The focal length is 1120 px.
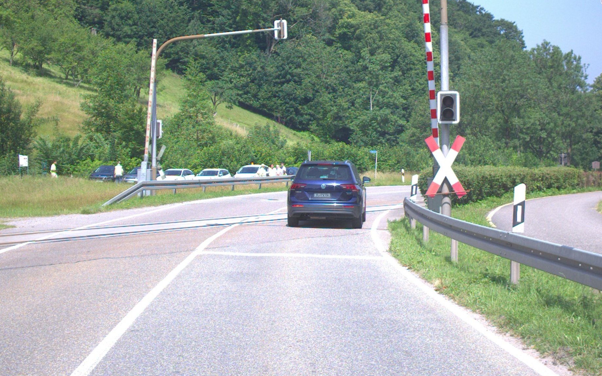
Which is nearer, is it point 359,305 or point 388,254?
point 359,305

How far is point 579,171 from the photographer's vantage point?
46001 mm

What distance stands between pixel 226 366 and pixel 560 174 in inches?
1447

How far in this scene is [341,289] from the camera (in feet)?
46.0

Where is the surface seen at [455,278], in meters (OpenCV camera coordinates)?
(2.03, 1.18, 14.70)

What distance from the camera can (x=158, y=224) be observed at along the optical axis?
1060 inches

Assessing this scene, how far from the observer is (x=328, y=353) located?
9241mm

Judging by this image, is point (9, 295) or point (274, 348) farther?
point (9, 295)

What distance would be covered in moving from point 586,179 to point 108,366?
41480 mm

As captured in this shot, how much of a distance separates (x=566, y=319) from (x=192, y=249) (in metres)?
10.3

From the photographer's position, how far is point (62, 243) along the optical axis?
20.7m

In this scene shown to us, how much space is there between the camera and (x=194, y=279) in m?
14.9

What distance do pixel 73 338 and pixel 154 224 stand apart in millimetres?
17539

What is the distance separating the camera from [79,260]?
17221 millimetres

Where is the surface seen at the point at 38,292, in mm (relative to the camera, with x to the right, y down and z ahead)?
(-3063, 1206, 13064)

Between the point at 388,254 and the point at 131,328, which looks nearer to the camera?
the point at 131,328

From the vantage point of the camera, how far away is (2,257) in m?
17.7

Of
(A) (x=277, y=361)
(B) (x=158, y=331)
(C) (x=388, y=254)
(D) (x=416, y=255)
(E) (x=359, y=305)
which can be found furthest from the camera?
(C) (x=388, y=254)

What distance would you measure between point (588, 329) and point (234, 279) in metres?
6.34

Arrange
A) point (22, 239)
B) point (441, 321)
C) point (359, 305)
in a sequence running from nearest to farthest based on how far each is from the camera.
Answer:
point (441, 321) → point (359, 305) → point (22, 239)

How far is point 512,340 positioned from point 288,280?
5398mm

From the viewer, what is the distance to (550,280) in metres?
13.0

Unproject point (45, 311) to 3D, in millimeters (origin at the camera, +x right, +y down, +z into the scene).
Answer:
(-2624, 1263, 11512)
